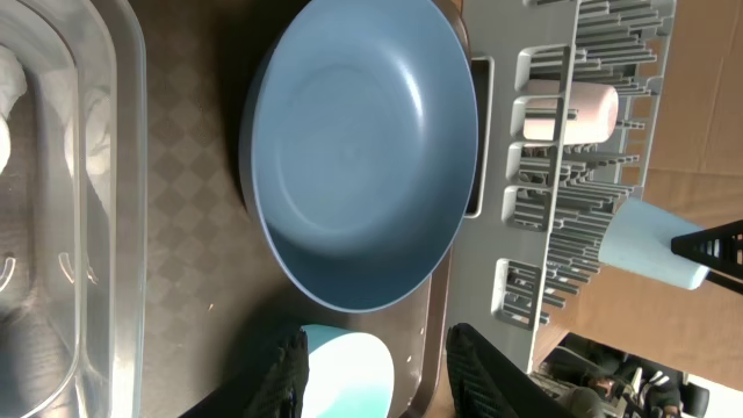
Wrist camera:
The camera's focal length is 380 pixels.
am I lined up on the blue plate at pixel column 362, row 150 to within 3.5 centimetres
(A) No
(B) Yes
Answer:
(B)
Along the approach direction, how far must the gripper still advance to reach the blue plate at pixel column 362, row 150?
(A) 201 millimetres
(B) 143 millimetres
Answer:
(A)
